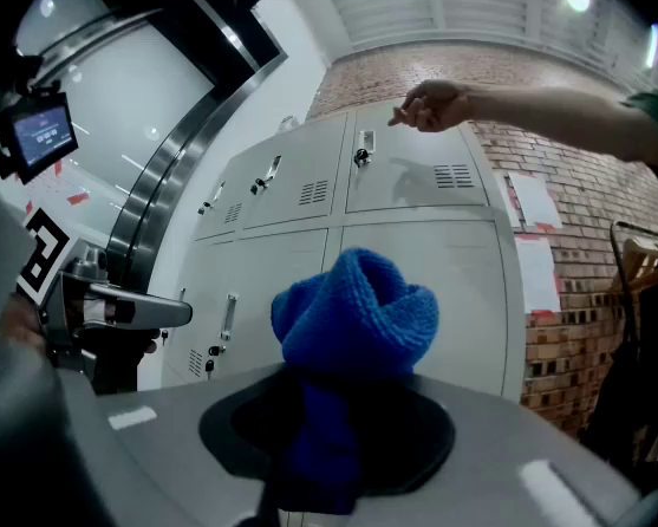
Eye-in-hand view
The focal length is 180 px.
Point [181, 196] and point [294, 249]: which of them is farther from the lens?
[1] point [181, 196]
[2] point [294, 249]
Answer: 1
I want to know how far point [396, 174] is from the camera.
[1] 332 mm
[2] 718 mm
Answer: 1
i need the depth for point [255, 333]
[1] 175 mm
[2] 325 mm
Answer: 2
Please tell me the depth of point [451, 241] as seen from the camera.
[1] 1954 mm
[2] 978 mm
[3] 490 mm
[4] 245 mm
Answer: 4
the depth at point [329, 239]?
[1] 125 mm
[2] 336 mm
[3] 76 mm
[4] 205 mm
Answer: 2
